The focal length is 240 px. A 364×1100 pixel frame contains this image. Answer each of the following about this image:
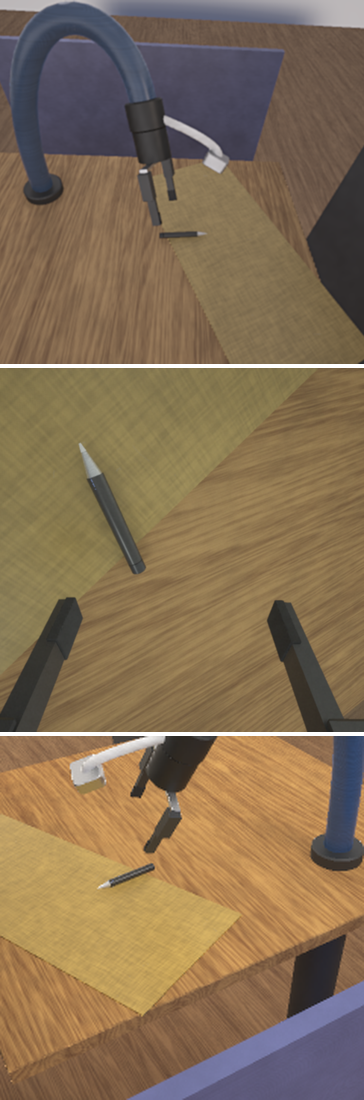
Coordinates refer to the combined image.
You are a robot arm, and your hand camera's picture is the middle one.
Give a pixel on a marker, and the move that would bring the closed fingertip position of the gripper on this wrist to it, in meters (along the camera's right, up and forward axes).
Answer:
(113, 513), offset (-0.049, 0.059, 0.052)

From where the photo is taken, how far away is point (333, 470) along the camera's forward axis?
0.934ft

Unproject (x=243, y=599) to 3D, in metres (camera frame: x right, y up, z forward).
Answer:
(0.073, -0.059, 0.290)

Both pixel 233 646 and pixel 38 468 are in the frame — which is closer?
pixel 38 468

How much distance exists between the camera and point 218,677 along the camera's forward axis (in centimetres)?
31.5

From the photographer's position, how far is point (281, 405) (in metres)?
0.23

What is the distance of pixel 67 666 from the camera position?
0.22 m

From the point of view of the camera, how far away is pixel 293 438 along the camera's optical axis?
0.813ft

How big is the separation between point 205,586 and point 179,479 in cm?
11.6

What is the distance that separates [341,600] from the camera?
1.240ft

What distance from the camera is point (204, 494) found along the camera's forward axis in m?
0.23

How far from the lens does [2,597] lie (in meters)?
0.18

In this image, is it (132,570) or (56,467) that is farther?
(132,570)

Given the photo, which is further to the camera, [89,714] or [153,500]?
[89,714]

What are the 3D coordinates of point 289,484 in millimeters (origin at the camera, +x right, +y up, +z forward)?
(117, 71, 264)

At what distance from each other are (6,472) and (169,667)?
0.788 ft

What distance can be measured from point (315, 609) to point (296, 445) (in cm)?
23.5

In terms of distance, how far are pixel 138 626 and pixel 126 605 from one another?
2.8 cm
